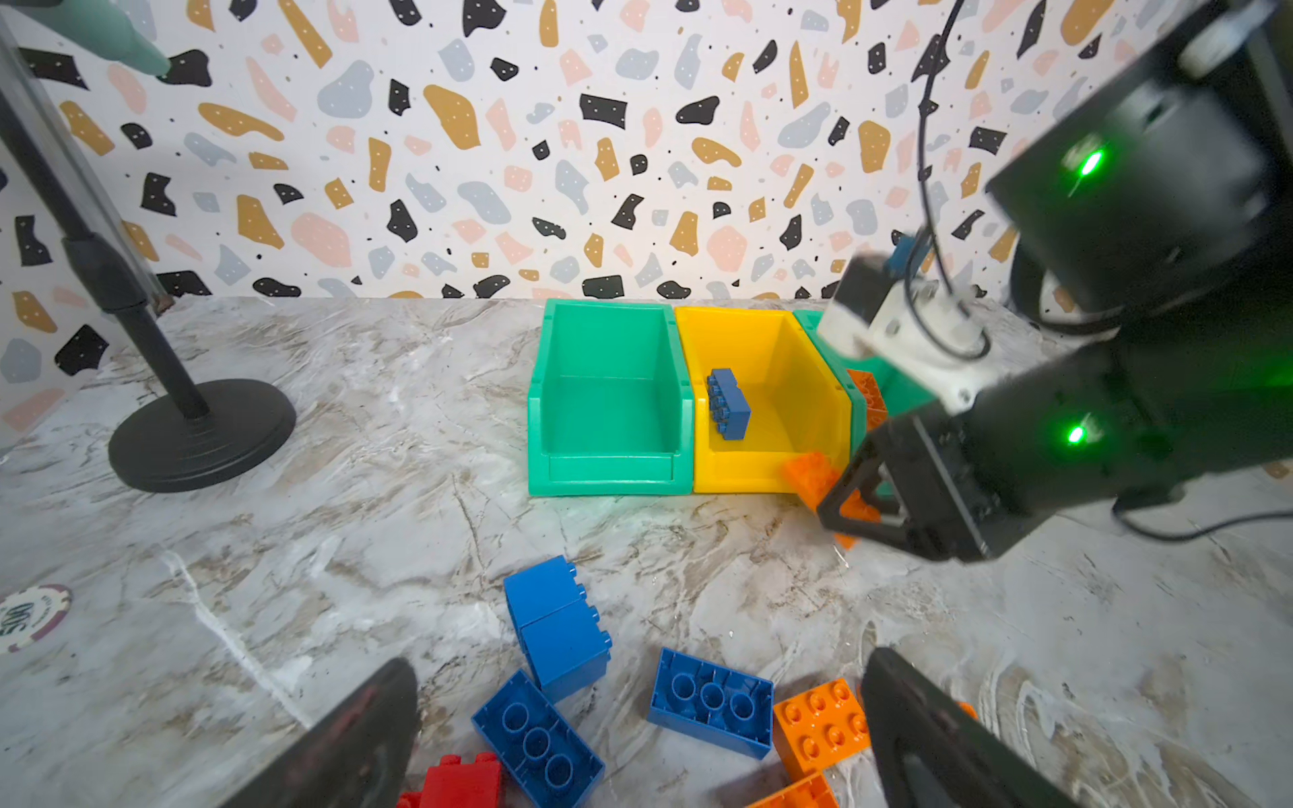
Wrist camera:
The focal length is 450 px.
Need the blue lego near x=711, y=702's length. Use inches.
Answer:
2.5
